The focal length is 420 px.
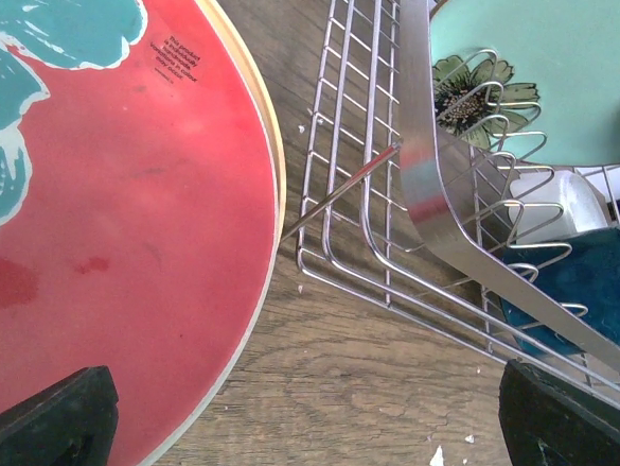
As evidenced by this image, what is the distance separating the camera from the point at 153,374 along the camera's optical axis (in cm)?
11.5

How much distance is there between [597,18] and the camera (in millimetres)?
236

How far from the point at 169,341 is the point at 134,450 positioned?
1.25 inches

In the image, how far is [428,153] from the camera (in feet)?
0.425

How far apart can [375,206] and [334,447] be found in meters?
0.159

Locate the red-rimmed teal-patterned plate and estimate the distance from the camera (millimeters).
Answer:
(98,216), 130 millimeters

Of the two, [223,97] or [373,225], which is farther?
[373,225]

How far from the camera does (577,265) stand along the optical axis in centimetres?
29.9

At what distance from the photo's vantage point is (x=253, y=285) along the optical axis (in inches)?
5.80

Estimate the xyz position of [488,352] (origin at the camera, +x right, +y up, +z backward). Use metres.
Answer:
(0.144, -0.097, -0.335)

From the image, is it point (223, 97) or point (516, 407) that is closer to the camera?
point (516, 407)

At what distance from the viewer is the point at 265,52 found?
0.885ft

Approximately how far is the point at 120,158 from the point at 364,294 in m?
0.165

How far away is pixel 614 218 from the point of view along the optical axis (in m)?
0.799

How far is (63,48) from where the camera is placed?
0.142m

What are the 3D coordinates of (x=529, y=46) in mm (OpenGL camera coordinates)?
(140, 119, -267)

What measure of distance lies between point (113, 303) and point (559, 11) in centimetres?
27.3

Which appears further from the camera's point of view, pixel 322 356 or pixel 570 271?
pixel 570 271
